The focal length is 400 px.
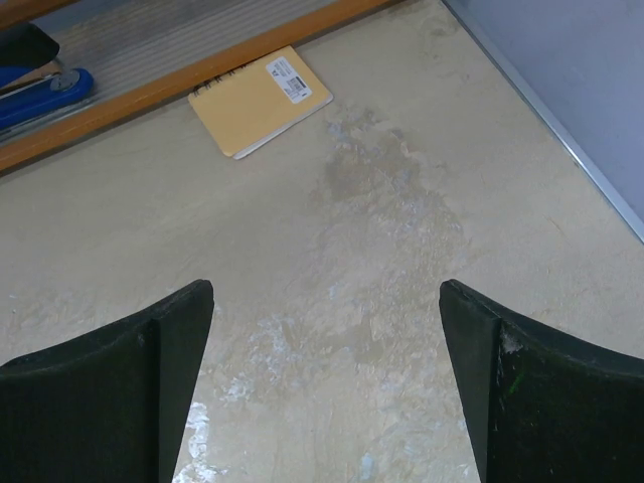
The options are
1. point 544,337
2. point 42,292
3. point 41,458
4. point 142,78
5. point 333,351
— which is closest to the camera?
point 41,458

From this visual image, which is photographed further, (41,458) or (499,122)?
(499,122)

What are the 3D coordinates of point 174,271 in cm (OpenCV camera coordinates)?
(-12.1, 1.9, 31.0)

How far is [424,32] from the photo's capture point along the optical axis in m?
0.363

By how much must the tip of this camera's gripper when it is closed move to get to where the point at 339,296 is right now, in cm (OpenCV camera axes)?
(0.9, 2.1, 14.1)

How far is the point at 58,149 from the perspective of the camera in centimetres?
35.8

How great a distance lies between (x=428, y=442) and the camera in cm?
25.4

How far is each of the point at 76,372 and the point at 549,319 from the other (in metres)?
0.284

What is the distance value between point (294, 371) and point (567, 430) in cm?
22.3

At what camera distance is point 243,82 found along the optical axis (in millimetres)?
351

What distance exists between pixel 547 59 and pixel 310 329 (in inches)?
11.89

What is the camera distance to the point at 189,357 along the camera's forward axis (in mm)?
124

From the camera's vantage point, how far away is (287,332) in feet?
0.938

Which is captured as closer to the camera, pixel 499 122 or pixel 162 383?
pixel 162 383

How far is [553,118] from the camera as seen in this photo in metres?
0.329

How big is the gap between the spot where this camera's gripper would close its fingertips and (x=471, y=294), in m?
0.053

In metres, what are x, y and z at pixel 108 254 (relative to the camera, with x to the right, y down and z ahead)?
(-0.180, 0.006, 0.320)

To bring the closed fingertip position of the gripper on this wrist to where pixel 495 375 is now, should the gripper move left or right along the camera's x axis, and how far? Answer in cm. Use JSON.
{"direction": "right", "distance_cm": 4.4}

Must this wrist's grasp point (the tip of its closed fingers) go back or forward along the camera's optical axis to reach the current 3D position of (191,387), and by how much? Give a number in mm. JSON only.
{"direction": "back", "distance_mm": 24}

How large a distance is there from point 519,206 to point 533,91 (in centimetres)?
11.9

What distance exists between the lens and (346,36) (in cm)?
36.9

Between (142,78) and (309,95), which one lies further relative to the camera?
(142,78)

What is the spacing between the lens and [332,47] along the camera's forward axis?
1.200 ft

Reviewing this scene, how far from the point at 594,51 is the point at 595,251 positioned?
0.150m

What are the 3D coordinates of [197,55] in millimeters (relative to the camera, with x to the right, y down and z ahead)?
(-126, -184, 377)

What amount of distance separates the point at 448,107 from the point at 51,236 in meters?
0.353

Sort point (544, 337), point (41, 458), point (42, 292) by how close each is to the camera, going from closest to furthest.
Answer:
point (41, 458) → point (544, 337) → point (42, 292)
